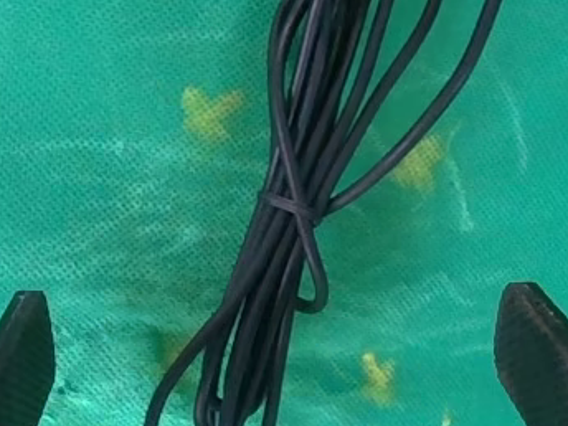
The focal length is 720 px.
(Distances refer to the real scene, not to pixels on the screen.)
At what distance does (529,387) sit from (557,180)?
0.083 m

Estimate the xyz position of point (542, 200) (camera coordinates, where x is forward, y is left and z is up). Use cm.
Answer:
(20.5, -7.1, 0.3)

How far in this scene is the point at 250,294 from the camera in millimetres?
173

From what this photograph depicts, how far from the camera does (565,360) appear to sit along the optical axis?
0.124 m

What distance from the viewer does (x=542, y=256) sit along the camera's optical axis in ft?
0.683

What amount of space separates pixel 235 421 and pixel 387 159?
0.250 feet

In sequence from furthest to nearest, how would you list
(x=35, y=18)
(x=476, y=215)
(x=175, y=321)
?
(x=476, y=215) > (x=175, y=321) > (x=35, y=18)

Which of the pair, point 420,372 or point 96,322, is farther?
point 420,372

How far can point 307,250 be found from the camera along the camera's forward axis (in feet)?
0.562

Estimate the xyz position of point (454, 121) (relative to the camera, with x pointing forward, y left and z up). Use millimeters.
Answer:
(194, -44, 23)

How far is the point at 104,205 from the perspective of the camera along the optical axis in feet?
0.551

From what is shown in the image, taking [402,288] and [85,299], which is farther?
[402,288]

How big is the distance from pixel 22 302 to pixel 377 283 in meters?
0.097

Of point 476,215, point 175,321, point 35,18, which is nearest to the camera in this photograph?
point 35,18

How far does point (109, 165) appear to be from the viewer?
0.167 m

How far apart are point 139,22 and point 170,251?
5.4 centimetres

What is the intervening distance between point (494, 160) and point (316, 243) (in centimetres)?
5.9

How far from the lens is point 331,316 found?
0.192 metres

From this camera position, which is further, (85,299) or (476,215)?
(476,215)

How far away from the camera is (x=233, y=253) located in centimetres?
18.0

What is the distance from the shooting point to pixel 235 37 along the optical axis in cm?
17.1

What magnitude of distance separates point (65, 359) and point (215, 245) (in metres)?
0.046

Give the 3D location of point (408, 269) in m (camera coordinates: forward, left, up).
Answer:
(0.197, -0.033, -0.016)
